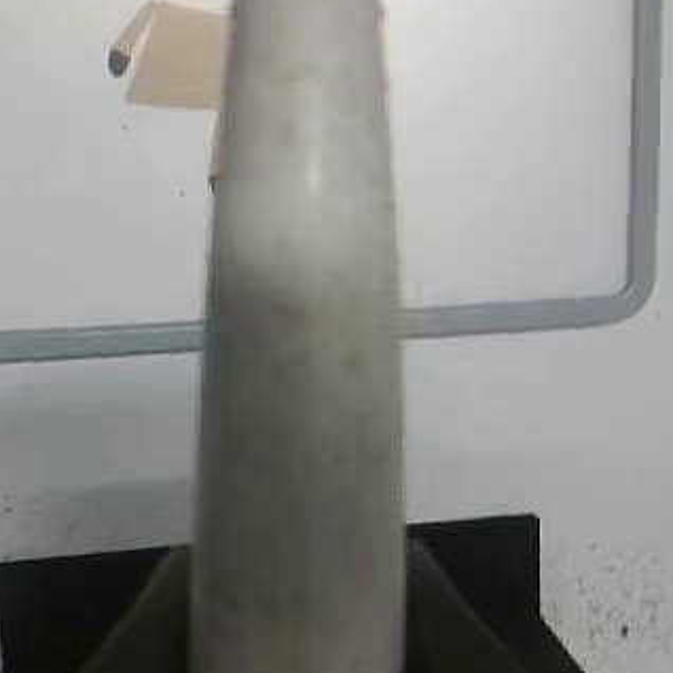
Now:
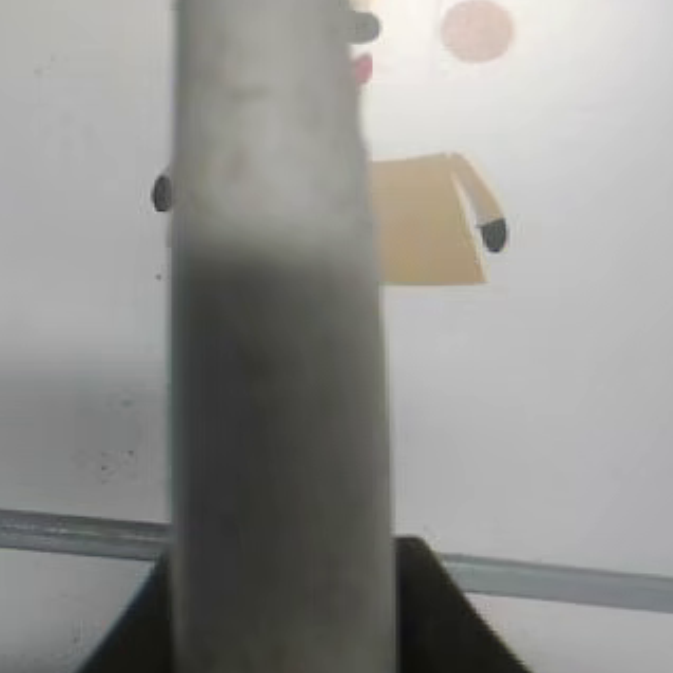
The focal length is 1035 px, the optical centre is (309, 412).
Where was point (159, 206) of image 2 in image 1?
[116, 71]
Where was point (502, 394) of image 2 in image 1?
[398, 180]
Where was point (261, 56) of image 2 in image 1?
moved
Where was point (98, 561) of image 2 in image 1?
[118, 364]
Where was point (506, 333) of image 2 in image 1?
[393, 132]
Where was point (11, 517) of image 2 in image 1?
[47, 335]
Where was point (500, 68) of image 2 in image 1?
out of view
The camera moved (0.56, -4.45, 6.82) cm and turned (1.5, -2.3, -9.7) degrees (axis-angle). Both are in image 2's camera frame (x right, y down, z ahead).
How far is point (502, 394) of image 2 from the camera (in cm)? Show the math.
Match in image 1: (398, 180)
Lens distortion: small
With the camera's turn undone = (398, 180) rotated by (-1.5, 2.3, 9.7) degrees = (475, 229)
Shift in y = 229 − 394 = -165 px
Pixels from centre = 229 − 412 = -183 px
Depth = (focal length × move down − pixels from centre × move ahead) / shift = (1035 × (-4.45) − (-183) × 6.82) / (-165) = (-4605.75 − (-1248.06)) / (-165) = -3357.69 / (-165) = 20.3 cm
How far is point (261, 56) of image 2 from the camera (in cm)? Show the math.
Match in image 1: it moved, so can't triangulate
Depth ≈ 8.3 cm
